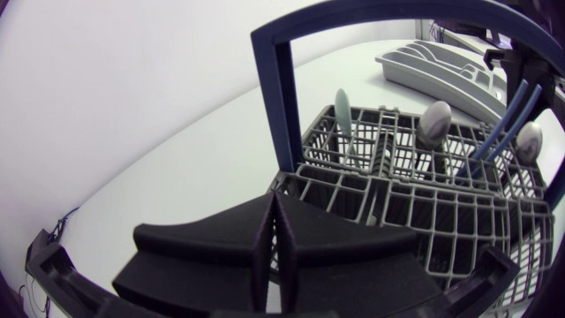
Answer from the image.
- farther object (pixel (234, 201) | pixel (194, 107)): pixel (194, 107)
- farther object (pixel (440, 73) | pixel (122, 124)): pixel (122, 124)
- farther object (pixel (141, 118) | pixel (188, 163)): pixel (141, 118)
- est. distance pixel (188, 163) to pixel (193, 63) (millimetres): 259
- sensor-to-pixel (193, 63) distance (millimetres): 450
